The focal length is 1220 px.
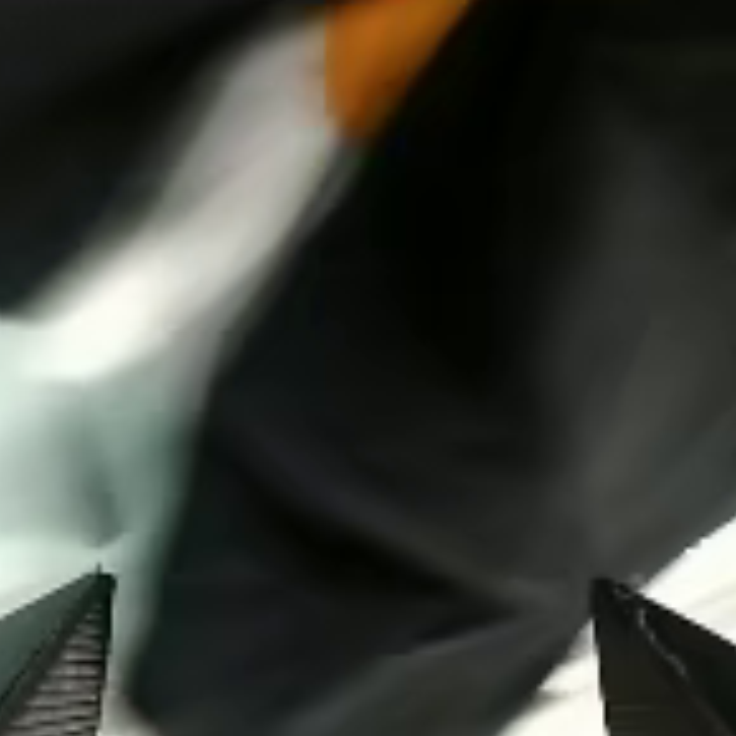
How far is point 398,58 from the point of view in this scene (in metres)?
0.162

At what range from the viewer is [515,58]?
17.3 cm

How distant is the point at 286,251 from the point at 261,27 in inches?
1.42

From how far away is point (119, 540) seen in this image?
0.199 meters

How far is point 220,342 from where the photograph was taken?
7.09 inches

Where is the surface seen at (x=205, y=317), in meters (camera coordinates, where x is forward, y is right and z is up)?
(0.175, -0.023, 0.007)

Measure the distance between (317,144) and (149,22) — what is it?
32 millimetres

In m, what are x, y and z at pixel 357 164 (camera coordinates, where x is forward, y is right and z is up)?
(0.171, -0.001, 0.028)

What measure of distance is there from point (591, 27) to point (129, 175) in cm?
6.9

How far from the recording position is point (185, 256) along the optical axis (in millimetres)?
166

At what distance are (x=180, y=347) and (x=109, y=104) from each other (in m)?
0.043

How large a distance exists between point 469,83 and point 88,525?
0.090 metres

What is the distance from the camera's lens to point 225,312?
176 millimetres

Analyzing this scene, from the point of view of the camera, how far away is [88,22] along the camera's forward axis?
0.444 ft

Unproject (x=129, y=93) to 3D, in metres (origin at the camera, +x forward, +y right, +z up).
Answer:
(0.145, -0.028, 0.032)

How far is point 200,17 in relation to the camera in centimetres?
14.2

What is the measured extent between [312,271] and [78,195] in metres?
0.041

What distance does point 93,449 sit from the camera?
182 mm
